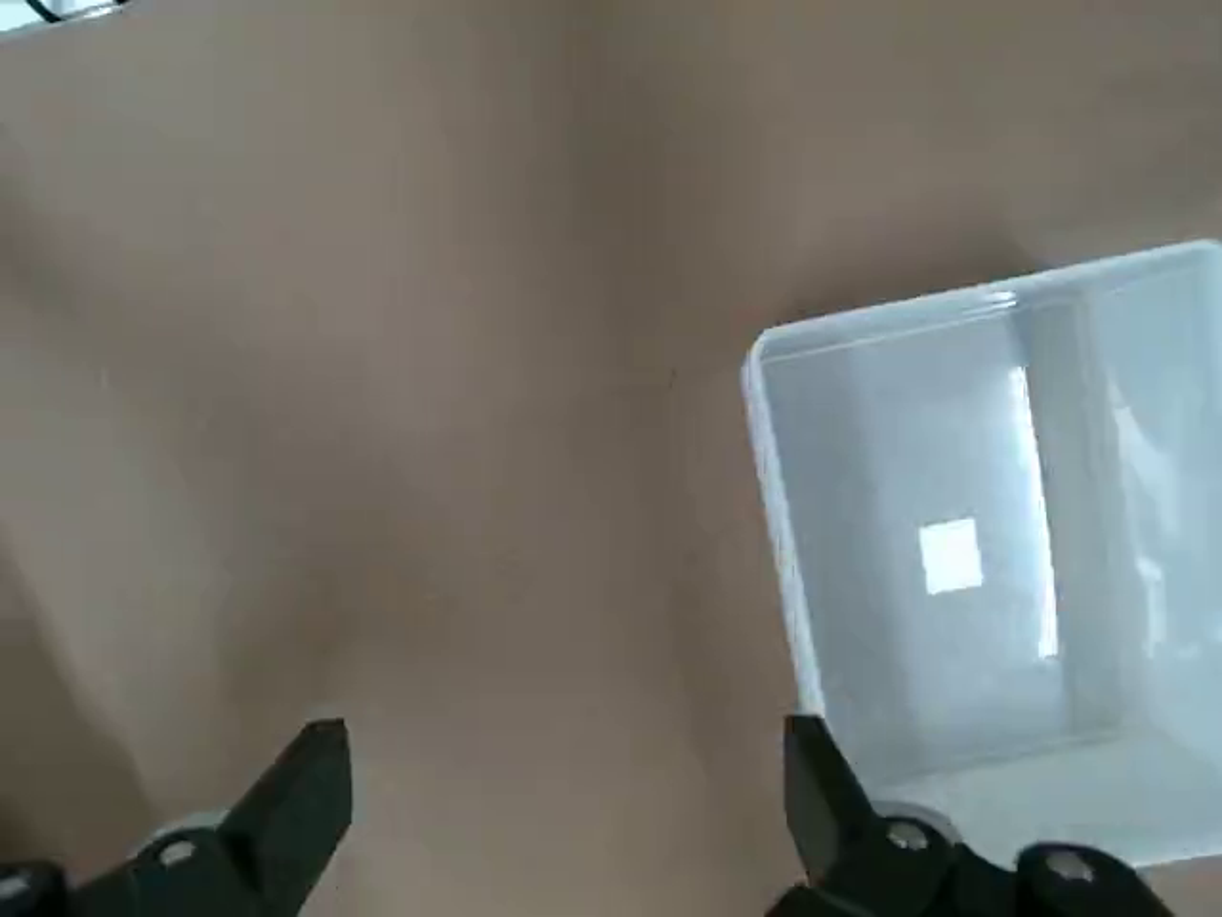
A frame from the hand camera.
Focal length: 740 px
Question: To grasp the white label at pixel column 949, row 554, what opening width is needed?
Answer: 4 cm

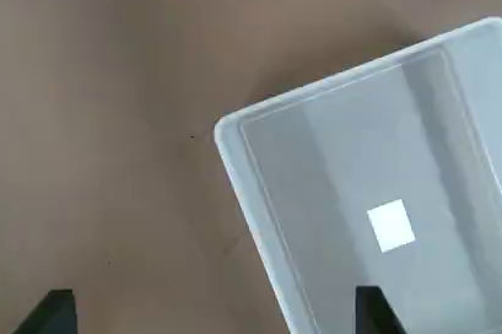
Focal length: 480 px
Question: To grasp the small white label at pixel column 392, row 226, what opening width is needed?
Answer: 4 cm

